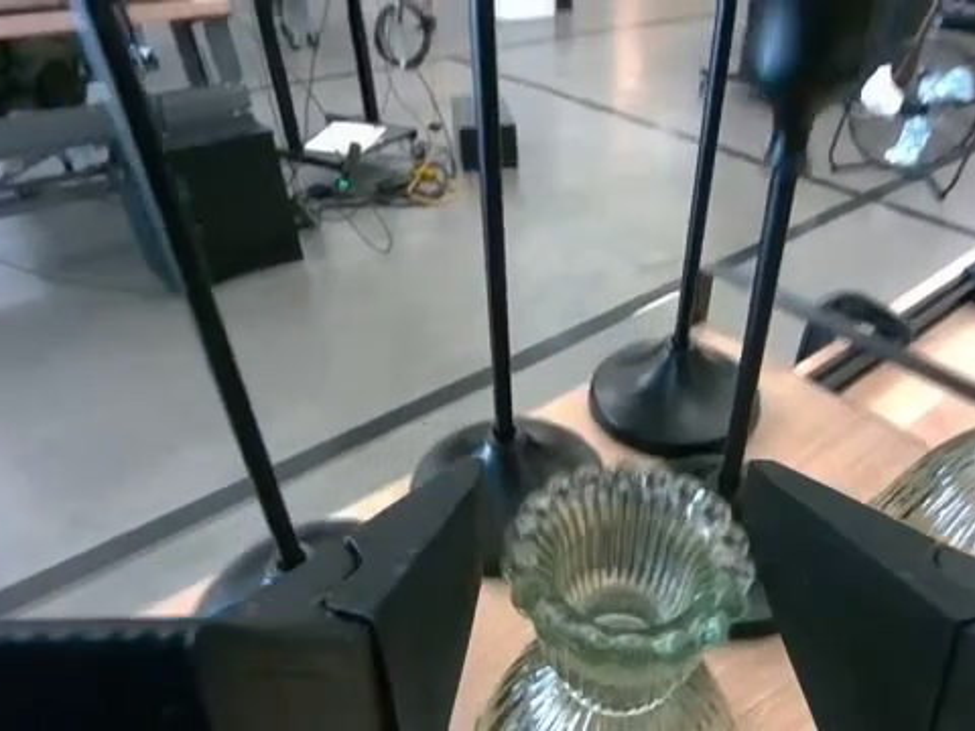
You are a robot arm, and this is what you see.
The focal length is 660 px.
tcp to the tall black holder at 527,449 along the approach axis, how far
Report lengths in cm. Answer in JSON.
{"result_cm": 9.3}
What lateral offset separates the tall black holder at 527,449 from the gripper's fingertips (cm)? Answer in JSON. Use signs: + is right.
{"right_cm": -2.0}
